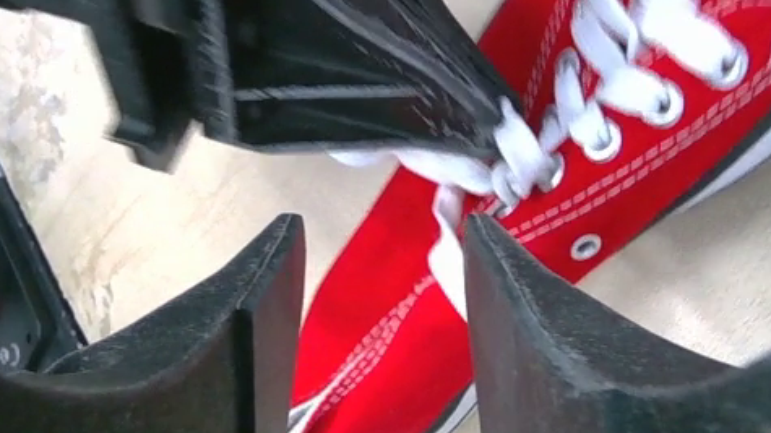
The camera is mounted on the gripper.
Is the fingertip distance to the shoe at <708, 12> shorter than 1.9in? No.
